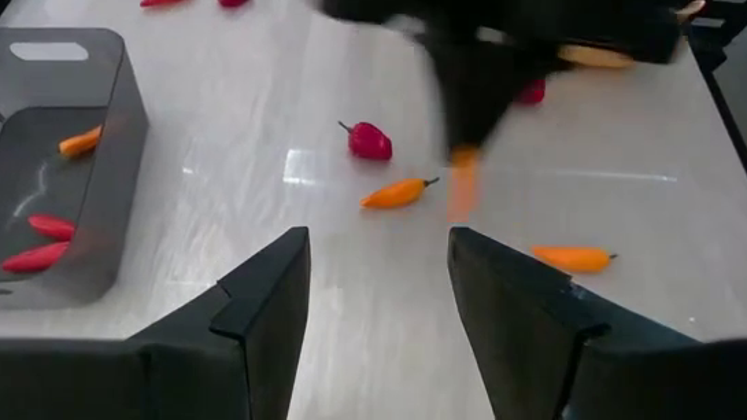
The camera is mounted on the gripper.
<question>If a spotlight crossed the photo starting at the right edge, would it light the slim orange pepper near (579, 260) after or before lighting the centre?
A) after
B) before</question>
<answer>B) before</answer>
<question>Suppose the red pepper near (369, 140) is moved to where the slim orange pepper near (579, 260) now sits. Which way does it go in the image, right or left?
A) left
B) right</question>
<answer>B) right</answer>
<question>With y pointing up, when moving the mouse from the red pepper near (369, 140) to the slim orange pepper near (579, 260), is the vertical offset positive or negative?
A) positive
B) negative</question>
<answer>B) negative</answer>
